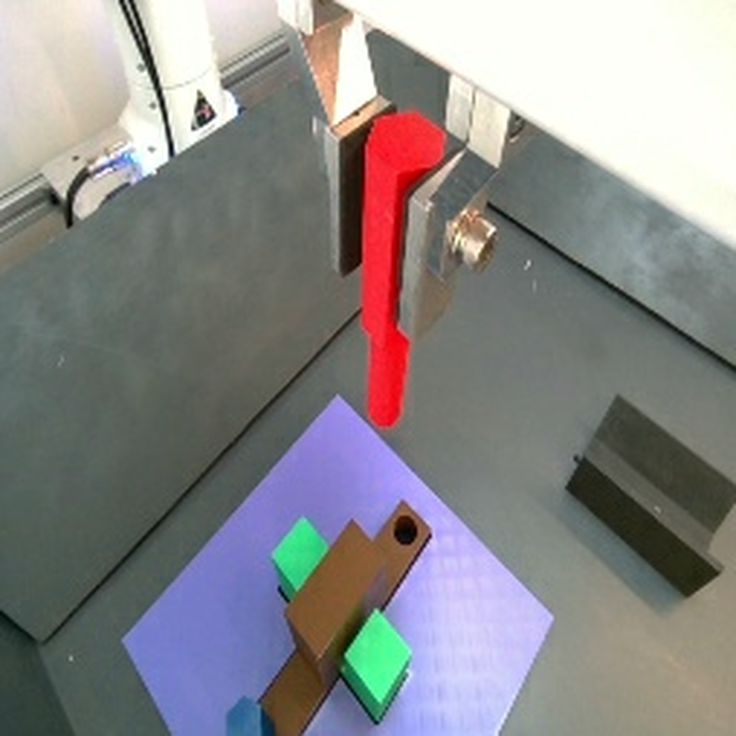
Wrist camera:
(1) Calculate the distance from the purple platform at x=476, y=621 to the brown board at x=346, y=601. No need to be exact.
Solution: Approx. 124 millimeters
(2) Tell me how far into the scene the surface at x=383, y=39 sits, measured from the camera. No need to be exact.
Solution: Approx. 564 millimeters
(3) Depth difference? the surface at x=427, y=462 vs. the purple platform at x=476, y=621. No need to be exact.
Solution: Approx. 124 millimeters
(4) If you measured from the camera, would the brown board at x=346, y=601 or the surface at x=334, y=343 be closer?
Solution: The brown board at x=346, y=601
(5) From the viewpoint of this shot, is the surface at x=123, y=279 under 900 millimeters away? Reply YES or NO.
Solution: YES
(6) Tell me the distance from the viewpoint to the surface at x=525, y=53. No need to be exact.
Solution: Approx. 71 millimeters
(7) Estimate how far from the lens the surface at x=650, y=276 is. No need to be exact.
Solution: Approx. 554 millimeters
(8) So how far away from us is the surface at x=15, y=401 in this picture? No need to be exact.
Solution: Approx. 355 millimeters
